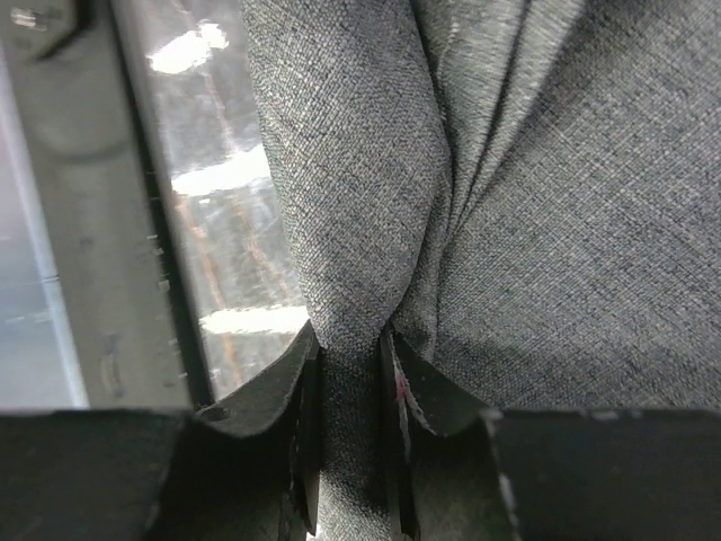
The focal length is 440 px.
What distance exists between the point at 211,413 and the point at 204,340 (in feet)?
0.48

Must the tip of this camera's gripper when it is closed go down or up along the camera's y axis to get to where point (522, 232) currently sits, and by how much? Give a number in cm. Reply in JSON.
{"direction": "up", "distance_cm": 3.1}

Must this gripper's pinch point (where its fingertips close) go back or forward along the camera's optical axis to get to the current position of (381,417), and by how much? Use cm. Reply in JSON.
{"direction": "back", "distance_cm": 2.4}

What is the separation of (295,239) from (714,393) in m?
0.11

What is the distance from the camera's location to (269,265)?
0.18 meters

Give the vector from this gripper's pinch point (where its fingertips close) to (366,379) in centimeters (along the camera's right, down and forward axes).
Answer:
(0.4, 0.9, -2.8)

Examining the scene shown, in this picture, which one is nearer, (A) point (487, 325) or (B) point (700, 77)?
(B) point (700, 77)

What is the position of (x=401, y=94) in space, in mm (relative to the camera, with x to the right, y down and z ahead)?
(11, -44, 110)

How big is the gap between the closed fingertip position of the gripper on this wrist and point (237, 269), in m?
0.07

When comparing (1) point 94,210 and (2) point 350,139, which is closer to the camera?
(2) point 350,139

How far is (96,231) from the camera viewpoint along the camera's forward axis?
249 millimetres

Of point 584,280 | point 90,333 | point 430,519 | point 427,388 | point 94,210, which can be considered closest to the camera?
point 430,519

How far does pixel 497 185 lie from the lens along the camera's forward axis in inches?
4.72

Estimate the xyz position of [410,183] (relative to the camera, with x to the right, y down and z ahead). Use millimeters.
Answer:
(13, -23, 113)

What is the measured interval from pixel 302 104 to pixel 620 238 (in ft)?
0.28

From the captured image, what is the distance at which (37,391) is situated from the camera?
338mm

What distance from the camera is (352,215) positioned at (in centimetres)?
11.1

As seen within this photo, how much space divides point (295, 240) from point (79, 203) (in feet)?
0.66

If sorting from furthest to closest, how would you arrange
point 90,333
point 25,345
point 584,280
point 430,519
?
1. point 25,345
2. point 90,333
3. point 584,280
4. point 430,519

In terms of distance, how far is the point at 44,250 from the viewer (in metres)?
0.29

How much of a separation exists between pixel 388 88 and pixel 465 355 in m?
0.08

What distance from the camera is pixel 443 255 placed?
0.429 ft

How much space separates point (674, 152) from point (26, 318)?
39.6cm

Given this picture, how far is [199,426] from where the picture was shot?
0.130 feet

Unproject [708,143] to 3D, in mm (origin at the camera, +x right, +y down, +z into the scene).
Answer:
(76, -28, 95)

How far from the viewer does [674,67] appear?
0.10 metres

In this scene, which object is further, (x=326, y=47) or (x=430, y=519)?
(x=326, y=47)
